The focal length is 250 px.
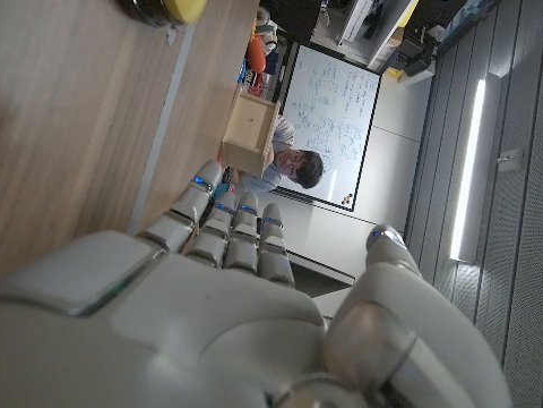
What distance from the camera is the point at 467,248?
5.105 feet

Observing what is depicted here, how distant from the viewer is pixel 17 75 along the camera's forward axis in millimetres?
118

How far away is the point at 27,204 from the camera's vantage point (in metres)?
0.138

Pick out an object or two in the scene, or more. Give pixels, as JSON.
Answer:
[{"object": "button", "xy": [166, 9]}]

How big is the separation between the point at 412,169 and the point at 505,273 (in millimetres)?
1262

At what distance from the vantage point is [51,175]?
0.147 m

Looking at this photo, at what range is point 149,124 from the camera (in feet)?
0.770

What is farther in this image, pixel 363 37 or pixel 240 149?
pixel 363 37

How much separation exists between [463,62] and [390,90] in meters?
0.610

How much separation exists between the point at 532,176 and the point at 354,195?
1.087m

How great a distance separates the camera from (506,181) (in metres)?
1.448

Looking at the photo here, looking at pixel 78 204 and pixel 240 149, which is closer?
pixel 78 204

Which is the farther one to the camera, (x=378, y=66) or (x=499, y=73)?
(x=378, y=66)

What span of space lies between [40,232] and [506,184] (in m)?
2.056

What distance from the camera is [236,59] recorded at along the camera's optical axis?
47.9 cm

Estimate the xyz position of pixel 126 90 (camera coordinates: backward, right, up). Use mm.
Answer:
(-190, -102, 75)

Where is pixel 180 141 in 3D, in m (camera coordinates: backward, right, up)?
(-0.311, -0.107, 0.069)

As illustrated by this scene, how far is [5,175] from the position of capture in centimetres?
12.3
